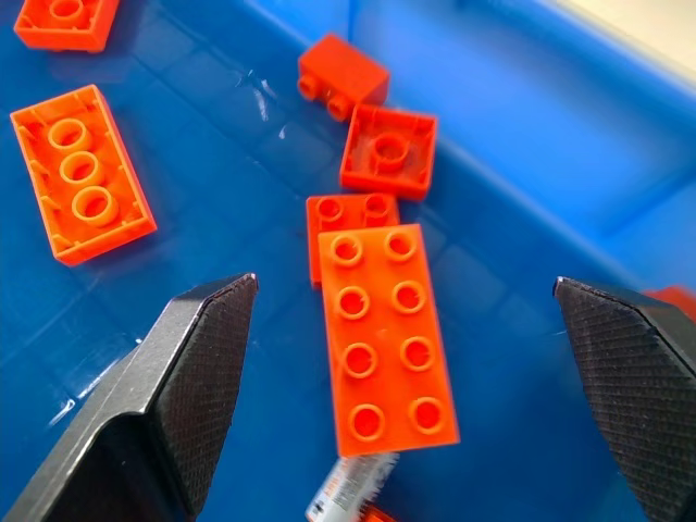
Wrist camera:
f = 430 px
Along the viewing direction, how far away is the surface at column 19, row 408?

5 in

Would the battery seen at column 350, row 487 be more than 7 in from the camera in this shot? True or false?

False

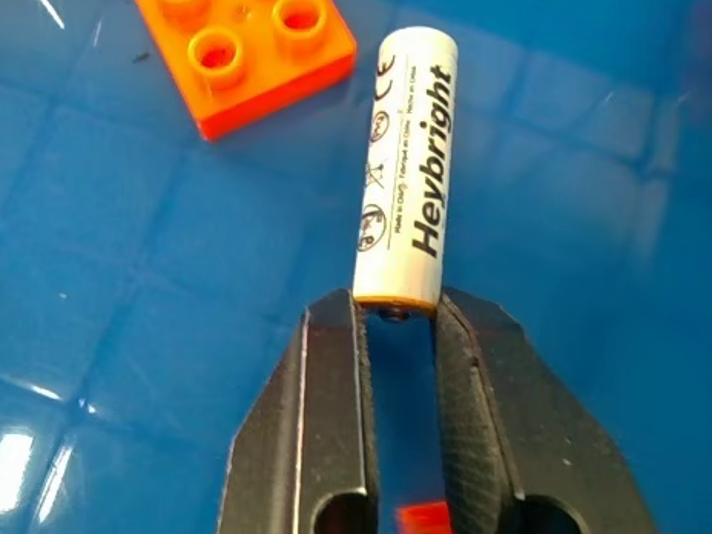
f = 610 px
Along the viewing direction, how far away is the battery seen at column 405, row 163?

4 in

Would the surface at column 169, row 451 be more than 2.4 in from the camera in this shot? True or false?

True

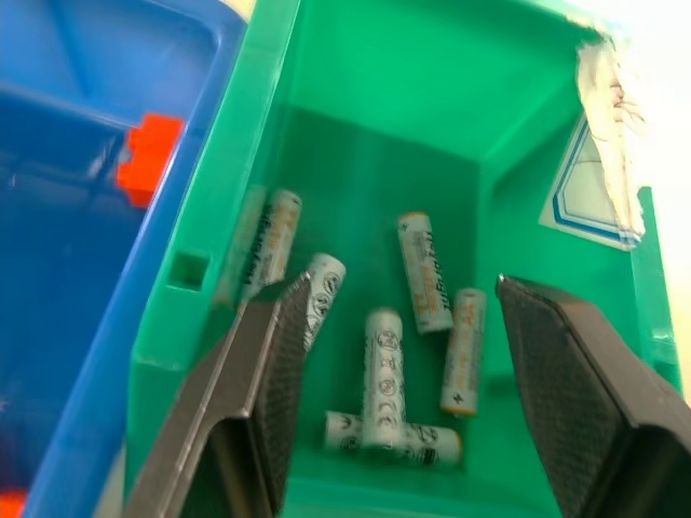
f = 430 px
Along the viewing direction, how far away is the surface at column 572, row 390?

3 in

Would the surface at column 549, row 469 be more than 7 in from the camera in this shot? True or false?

False

